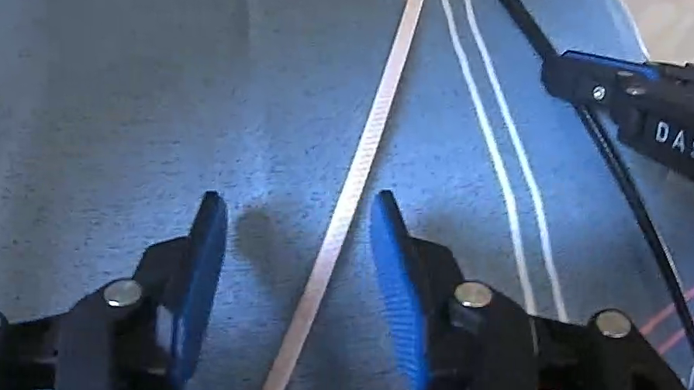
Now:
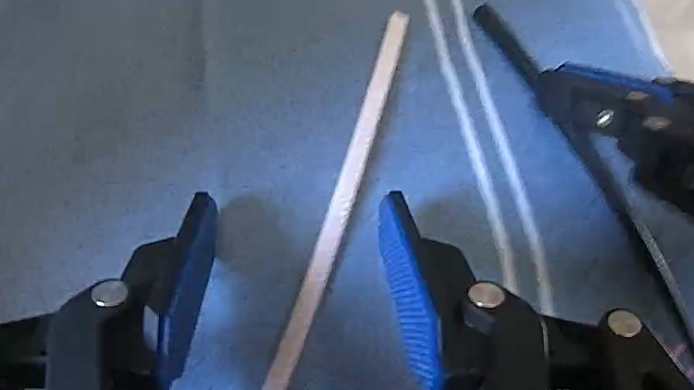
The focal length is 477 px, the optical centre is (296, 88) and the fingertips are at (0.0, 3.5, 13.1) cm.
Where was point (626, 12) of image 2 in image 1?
[619, 14]
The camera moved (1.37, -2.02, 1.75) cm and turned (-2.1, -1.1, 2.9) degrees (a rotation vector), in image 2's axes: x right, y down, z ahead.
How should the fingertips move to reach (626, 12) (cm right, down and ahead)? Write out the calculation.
Match in image 1: (619, 14)
Lens distortion: too large to triangulate
Depth by eye ≈ 20.4 cm
Right of the camera ≈ 17.3 cm
Down from the camera ≈ -4.0 cm
From the fingertips = (right, down, depth) − fingertips = (17.3, -4.0, 20.4) − (0.0, 3.5, 13.1) = (17.3, -7.5, 7.3) cm
Is that point where the fingertips would close? no
